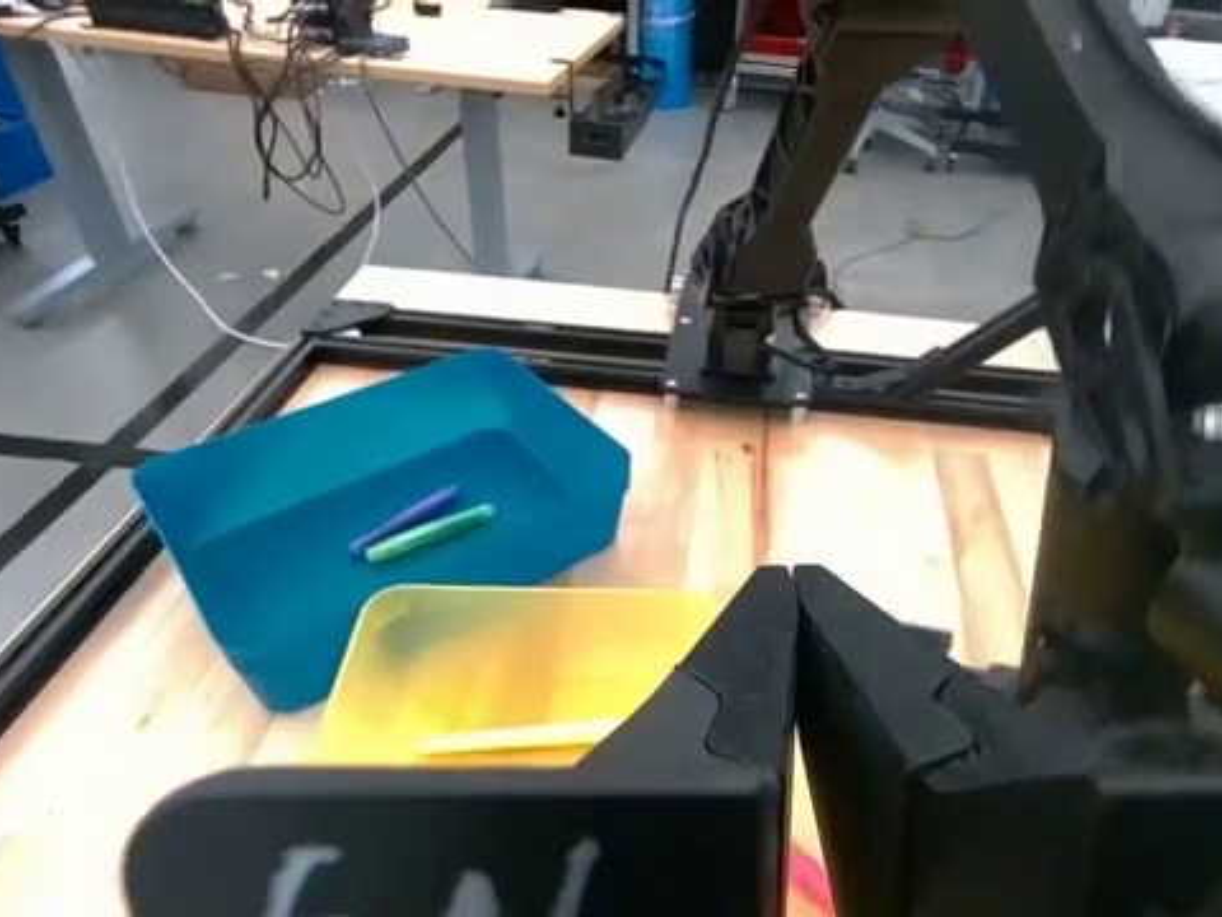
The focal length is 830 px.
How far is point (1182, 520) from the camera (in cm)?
22.7
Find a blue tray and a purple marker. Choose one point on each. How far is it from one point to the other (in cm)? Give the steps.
Blue tray: pixel (276, 492), depth ≈ 56.6 cm
Purple marker: pixel (428, 508), depth ≈ 57.0 cm
Gap across the image ≈ 10.6 cm
Depth gap = 57.0 − 56.6 = 0.4 cm
Total distance = √(gap across the image² + depth gap²) = √(10.6² + 0.4²) = 10.6 cm
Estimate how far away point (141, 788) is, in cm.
41.1
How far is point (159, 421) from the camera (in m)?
2.043
